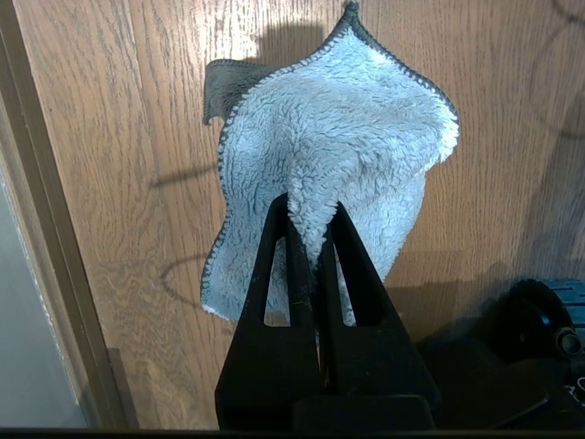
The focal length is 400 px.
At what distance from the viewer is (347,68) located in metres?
0.153

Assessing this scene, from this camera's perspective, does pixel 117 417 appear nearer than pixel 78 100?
No

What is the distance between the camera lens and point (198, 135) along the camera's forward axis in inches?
18.27

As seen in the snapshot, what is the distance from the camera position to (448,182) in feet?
1.652

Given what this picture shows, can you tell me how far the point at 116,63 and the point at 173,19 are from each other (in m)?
0.080

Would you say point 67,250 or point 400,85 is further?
point 67,250

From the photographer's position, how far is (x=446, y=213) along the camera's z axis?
520mm

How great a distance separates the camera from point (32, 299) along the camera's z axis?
1.447ft

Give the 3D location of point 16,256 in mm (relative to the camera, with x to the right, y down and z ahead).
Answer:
(-302, 41, 415)

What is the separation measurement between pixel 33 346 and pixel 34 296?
0.058 m

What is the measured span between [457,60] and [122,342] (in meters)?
0.584

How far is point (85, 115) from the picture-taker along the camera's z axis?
1.469ft

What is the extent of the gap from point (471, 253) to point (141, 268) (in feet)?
1.472

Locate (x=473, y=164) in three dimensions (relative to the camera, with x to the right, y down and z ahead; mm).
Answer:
(221, -67, 495)

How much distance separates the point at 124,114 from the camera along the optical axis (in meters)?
0.450

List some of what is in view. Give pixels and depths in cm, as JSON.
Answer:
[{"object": "grey-white cloth", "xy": [332, 122], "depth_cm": 13.4}]

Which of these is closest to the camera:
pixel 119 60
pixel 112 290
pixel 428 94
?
pixel 428 94

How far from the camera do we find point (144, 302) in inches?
21.79
